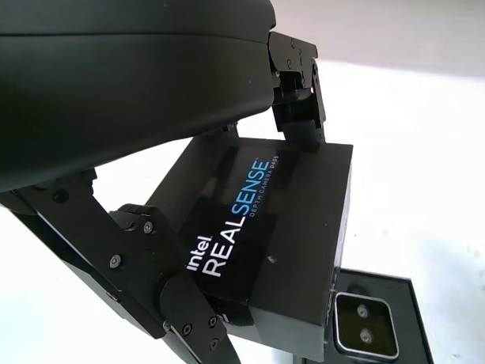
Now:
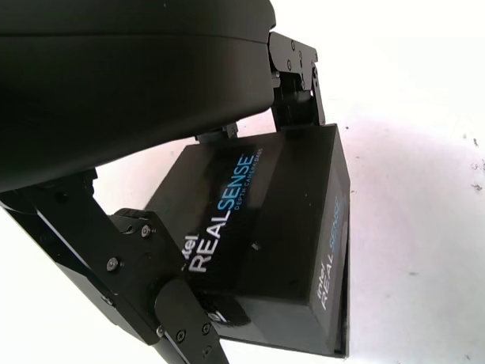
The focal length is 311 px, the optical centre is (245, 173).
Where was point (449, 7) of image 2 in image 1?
[461, 141]
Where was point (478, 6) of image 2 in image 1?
[480, 143]
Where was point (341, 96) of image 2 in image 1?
[395, 199]
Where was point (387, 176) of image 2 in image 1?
[440, 267]
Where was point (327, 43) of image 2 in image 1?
[379, 157]
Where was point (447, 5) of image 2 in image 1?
[459, 139]
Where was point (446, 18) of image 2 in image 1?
[461, 148]
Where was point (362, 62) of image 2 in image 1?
[407, 175]
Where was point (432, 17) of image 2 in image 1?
[451, 146]
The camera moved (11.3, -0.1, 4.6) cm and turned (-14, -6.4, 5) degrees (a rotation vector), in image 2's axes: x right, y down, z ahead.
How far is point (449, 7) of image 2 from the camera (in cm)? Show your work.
Match in image 1: (461, 141)
Lens distortion: small
Without the rotation = (461, 141) rotated by (14, 6.4, -5) degrees = (527, 29)
Shift in x = 527 - 449 = 78 px
Pixels from centre = 527 - 245 = 282 px
Depth = (focal length * move right - pixels from centre * move ahead) / shift = (311 * 11.3 - 282 * 4.6) / 78 = (3514.3 - 1297.2) / 78 = 2217.1 / 78 = 28.4 cm
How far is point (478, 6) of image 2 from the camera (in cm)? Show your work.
Match in image 1: (480, 143)
Lens distortion: small
Without the rotation = (480, 143) rotated by (14, 6.4, -5) degrees = (552, 29)
Shift in x = 552 - 478 = 74 px
Pixels from centre = 552 - 245 = 307 px
Depth = (focal length * move right - pixels from centre * move ahead) / shift = (311 * 11.3 - 307 * 4.6) / 74 = (3514.3 - 1412.2) / 74 = 2102.1 / 74 = 28.4 cm
